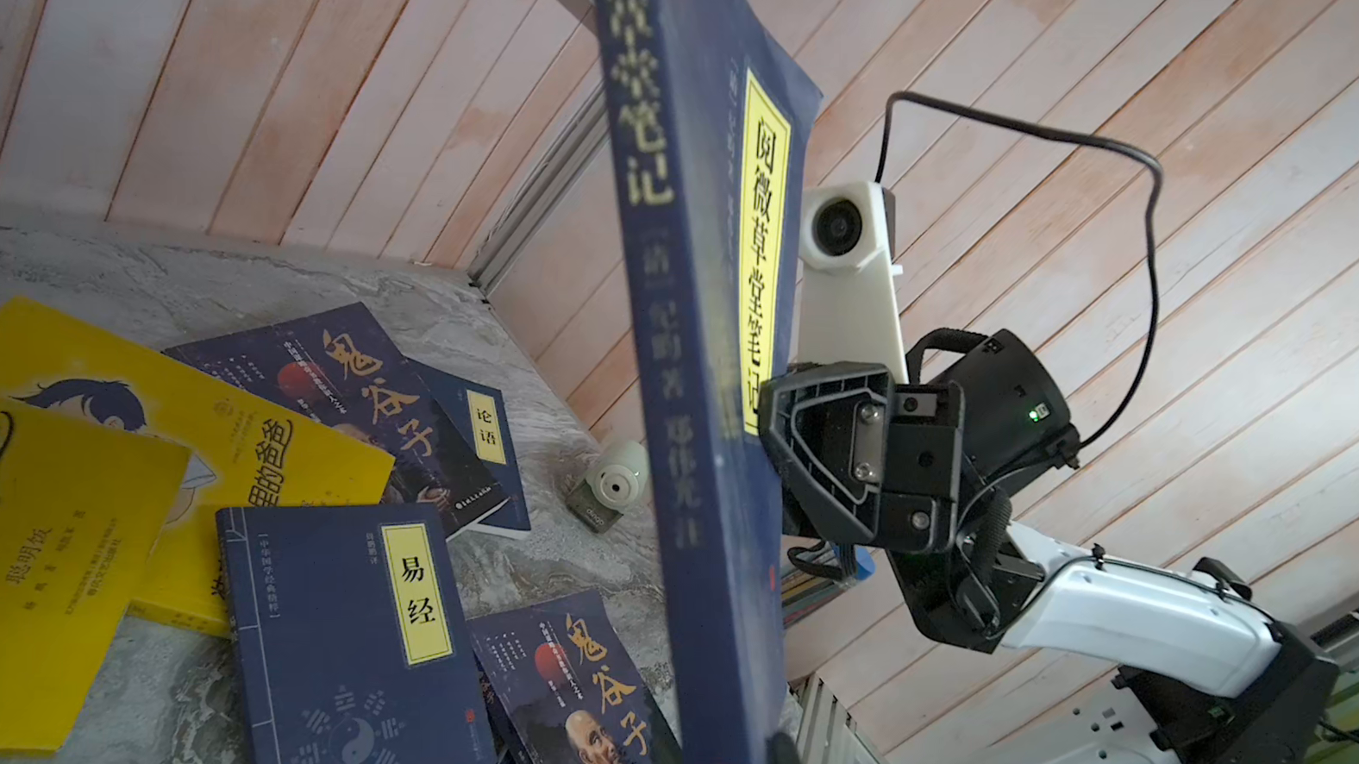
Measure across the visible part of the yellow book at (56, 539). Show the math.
Real size ≈ 15.0 cm
Edges: (56, 415), (56, 749)
Size in the image = 749 − 415 = 334 px
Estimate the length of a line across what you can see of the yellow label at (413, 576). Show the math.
Real size ≈ 9.0 cm
Edges: (403, 524), (430, 659)
Size in the image = √((430 − 403)² + (659 − 524)²) = 138 px
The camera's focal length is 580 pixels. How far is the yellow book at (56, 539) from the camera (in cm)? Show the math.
Depth = focal length × real size / size in the image = 580 × 15.0 / 334 = 26.0 cm
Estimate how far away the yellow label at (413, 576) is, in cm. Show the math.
Depth = focal length × real size / size in the image = 580 × 9.0 / 138 = 37.8 cm
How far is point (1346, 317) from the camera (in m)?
0.60
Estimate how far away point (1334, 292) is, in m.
0.60
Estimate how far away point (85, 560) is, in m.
0.27
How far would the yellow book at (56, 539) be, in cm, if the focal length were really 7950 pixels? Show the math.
Depth = focal length × real size / size in the image = 7950 × 15.0 / 334 = 357.0 cm
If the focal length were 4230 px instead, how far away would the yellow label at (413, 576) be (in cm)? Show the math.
Depth = focal length × real size / size in the image = 4230 × 9.0 / 138 = 275.9 cm
